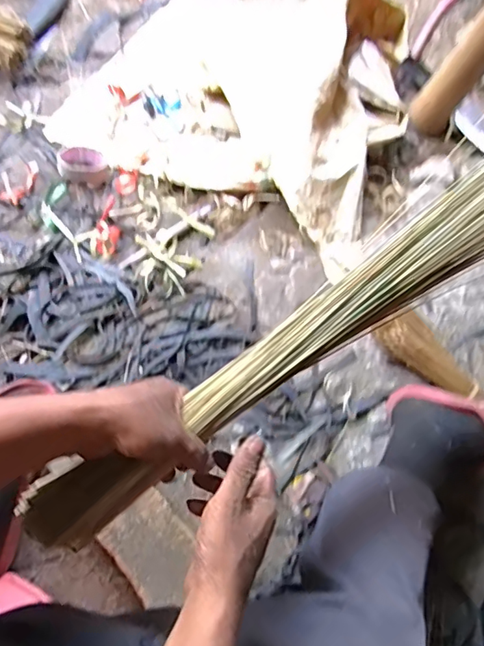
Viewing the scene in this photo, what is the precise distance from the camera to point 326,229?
91.3cm

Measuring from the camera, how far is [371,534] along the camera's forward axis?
59.4 centimetres

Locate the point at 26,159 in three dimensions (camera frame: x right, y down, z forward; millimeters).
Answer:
(-433, -328, 1016)

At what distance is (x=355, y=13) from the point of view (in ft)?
3.63

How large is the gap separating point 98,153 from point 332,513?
78.5 cm

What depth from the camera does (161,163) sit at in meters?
1.03

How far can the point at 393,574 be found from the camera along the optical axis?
0.55m

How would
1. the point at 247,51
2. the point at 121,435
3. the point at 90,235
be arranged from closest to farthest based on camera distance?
the point at 121,435 → the point at 90,235 → the point at 247,51

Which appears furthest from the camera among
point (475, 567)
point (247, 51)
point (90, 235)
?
point (247, 51)

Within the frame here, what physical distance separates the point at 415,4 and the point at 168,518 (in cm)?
133.0

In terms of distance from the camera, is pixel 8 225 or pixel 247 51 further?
pixel 247 51

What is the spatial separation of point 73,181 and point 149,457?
0.72 m

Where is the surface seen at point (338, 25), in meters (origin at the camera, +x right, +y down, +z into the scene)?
(0.168, -0.521, 0.890)

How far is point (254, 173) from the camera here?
3.232 feet

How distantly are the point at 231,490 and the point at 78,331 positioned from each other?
50.8cm

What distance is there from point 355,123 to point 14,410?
791 millimetres

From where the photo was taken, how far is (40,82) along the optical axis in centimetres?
110.1

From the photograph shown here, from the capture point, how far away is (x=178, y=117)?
1069mm

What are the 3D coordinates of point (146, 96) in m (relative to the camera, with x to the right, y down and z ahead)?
(-0.202, -0.478, 1.070)

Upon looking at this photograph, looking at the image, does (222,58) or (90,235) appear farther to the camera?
(222,58)

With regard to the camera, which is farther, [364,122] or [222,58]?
[222,58]

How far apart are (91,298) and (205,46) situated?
642 millimetres

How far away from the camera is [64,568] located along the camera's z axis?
690 millimetres
